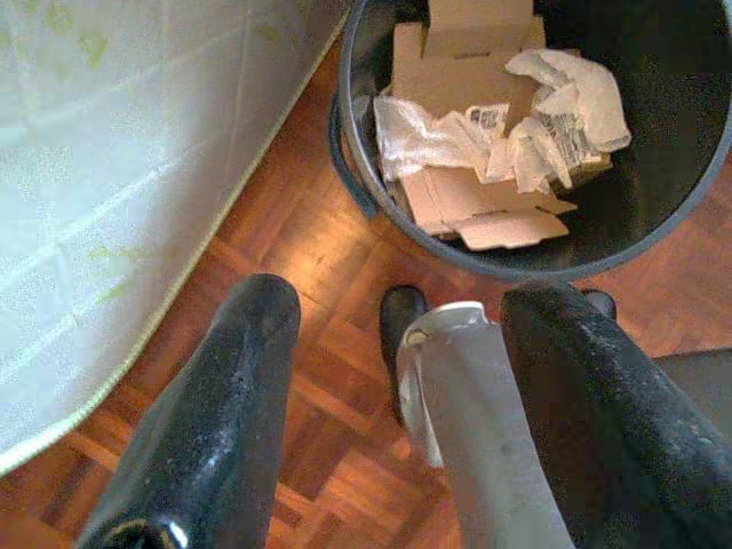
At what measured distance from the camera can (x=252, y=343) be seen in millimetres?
72

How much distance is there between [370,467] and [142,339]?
354 millimetres

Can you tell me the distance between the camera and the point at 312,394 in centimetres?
64.1

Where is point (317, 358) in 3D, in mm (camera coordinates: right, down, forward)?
(-67, 114, 639)

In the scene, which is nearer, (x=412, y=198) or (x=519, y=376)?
(x=519, y=376)

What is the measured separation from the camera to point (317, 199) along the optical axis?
630 mm

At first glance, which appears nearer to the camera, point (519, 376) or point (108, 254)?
point (519, 376)

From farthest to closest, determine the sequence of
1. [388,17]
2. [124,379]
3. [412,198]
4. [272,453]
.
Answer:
1. [124,379]
2. [412,198]
3. [388,17]
4. [272,453]

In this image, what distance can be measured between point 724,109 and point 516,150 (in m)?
0.172

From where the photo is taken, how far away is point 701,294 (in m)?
0.618

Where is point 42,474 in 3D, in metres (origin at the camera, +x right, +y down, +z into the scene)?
(-0.450, 0.276, 0.642)

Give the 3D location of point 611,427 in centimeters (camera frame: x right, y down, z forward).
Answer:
(3.4, 2.1, 6.3)

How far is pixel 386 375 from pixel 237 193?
0.320 m

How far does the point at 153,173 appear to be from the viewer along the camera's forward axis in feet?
1.316

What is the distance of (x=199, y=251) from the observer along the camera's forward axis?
626 mm

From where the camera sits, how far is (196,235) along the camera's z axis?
0.587 meters

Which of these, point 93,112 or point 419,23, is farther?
point 419,23

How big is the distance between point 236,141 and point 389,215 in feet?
0.873

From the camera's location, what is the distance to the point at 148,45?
30.7 centimetres

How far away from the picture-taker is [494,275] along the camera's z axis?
0.346m

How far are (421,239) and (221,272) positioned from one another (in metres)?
0.374

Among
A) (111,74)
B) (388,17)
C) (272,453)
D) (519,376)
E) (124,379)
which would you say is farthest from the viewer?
(124,379)

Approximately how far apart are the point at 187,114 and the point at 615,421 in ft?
1.357
